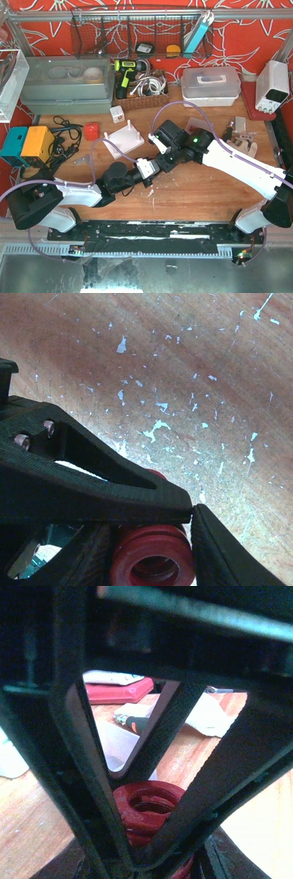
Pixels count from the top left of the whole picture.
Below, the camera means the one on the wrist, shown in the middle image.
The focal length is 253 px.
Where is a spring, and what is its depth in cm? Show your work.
Location: (152, 562)
Edge pixels: (113, 556), (192, 556)
Size in pixels = 192 − 113 = 79 px
Actual size ≈ 2.6 cm
Distance from the camera = focal length × actual size ÷ size in pixels = 253 × 2.6 ÷ 79 = 8.3 cm
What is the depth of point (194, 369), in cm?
26.1
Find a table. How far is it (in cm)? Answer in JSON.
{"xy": [205, 374], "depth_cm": 26.0}
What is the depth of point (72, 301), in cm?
26.9
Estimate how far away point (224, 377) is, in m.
0.259
